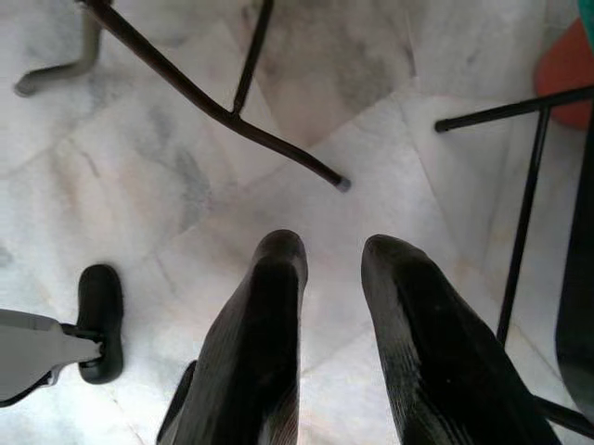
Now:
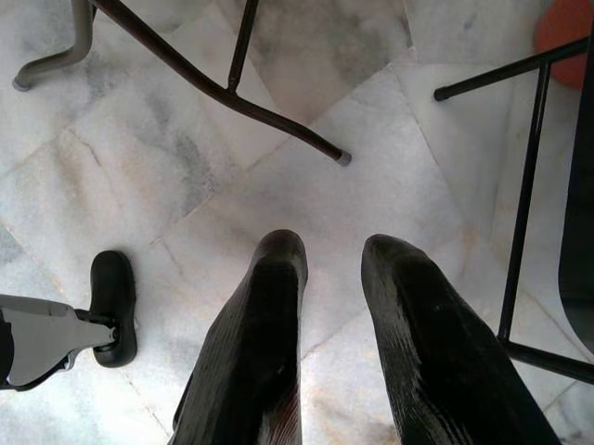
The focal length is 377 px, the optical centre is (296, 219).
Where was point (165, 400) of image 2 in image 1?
[149, 419]
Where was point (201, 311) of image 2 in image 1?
[192, 331]
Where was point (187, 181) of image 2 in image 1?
[185, 197]
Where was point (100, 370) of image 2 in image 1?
[84, 386]
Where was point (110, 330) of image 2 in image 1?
[97, 345]
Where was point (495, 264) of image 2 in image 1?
[486, 297]
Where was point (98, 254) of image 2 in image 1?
[87, 268]
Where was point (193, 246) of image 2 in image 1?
[187, 263]
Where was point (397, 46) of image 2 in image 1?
[401, 76]
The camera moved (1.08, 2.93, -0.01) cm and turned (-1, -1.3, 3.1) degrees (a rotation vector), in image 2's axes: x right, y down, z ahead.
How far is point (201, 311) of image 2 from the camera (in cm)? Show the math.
In image 1: (192, 331)
Lens distortion: small
Corrected for the turn = (192, 331) rotated by (1, 1.3, -3.1) degrees = (208, 328)
Parallax in y = 328 - 311 = 17 px
Pixels from centre = 328 - 219 = 109 px
Depth = (focal length * move down - pixels from centre * move ahead) / parallax = (377 * 2.93 - 109 * (-0.01)) / 17 = (1104.61 - (-1.09)) / 17 = 1105.7 / 17 = 65.0 cm
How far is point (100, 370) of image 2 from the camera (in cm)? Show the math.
In image 1: (84, 386)
Lens distortion: small
Corrected for the turn = (84, 386) rotated by (1, 1.3, -3.1) degrees = (106, 387)
Parallax in y = 387 - 370 = 17 px
Pixels from centre = 387 - 219 = 168 px
Depth = (focal length * move down - pixels from centre * move ahead) / parallax = (377 * 2.93 - 168 * (-0.01)) / 17 = (1104.61 - (-1.68)) / 17 = 1106.29 / 17 = 65.1 cm
